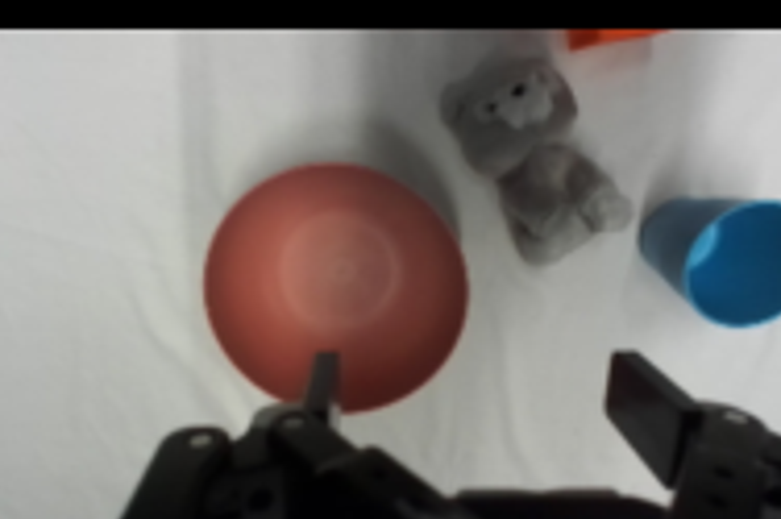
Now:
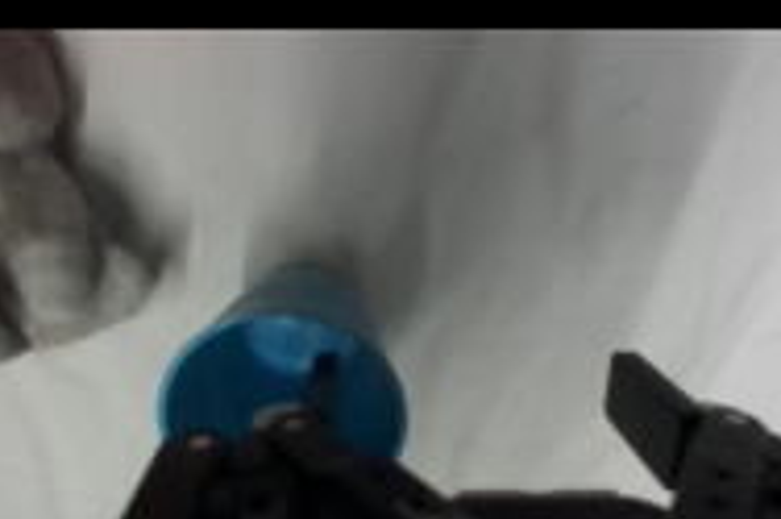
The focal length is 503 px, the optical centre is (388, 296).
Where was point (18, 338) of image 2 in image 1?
[565, 245]
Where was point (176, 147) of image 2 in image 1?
[606, 137]
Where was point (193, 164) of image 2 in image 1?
[614, 145]
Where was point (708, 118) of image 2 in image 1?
out of view
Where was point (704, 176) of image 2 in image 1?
out of view
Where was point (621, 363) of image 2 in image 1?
on the gripper
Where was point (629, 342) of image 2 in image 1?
out of view
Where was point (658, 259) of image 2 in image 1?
out of view
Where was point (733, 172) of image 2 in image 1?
out of view
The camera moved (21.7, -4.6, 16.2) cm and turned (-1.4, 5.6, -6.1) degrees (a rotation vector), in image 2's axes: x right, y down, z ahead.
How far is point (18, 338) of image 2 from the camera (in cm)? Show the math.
Same point in image 1: (565, 245)
Lens distortion: small
Without the rotation = (565, 245) rotated by (1.4, -5.6, 6.1) degrees = (517, 250)
Shift in x = 517 − 18 = 499 px
Pixels from centre = 517 − 388 = 129 px
Depth = (focal length × move right − pixels from centre × move ahead) / shift = (503 × 21.7 − 129 × 16.2) / 499 = (10915.1 − 2089.8) / 499 = 8825.3 / 499 = 17.7 cm
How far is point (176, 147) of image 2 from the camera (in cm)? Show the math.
Same point in image 1: (606, 137)
Lens distortion: small
Without the rotation = (606, 137) rotated by (1.4, -5.6, 6.1) degrees = (567, 151)
Shift in x = 567 − 176 = 391 px
Pixels from centre = 567 − 388 = 179 px
Depth = (focal length × move right − pixels from centre × move ahead) / shift = (503 × 21.7 − 179 × 16.2) / 391 = (10915.1 − 2899.8) / 391 = 8015.3 / 391 = 20.5 cm
